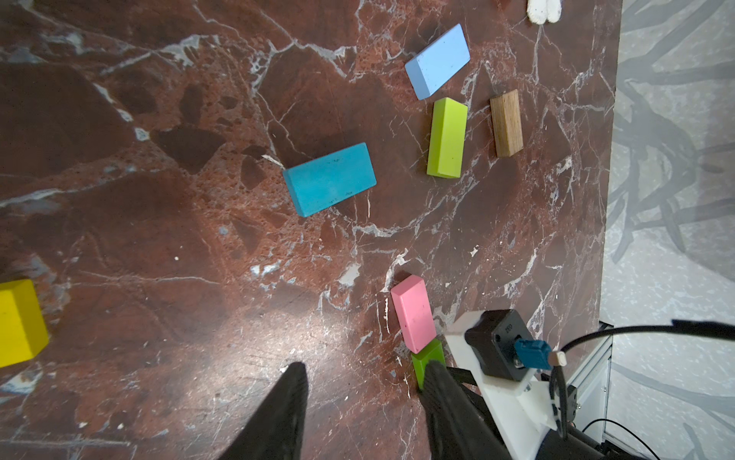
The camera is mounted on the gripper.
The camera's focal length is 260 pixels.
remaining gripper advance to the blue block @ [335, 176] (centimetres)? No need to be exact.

~11 centimetres

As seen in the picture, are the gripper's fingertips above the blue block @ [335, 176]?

no

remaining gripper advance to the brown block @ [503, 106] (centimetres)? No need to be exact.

~23 centimetres

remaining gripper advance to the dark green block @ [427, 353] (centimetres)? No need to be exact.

~10 centimetres

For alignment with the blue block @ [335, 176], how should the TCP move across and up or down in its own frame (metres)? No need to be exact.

left 0.02 metres; up 0.04 metres

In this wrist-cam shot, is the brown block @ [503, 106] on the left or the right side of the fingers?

right

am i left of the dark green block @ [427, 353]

yes

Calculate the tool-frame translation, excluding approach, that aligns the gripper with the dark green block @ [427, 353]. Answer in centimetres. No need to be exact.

right 6 centimetres; down 12 centimetres

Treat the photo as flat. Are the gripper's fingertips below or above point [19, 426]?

above

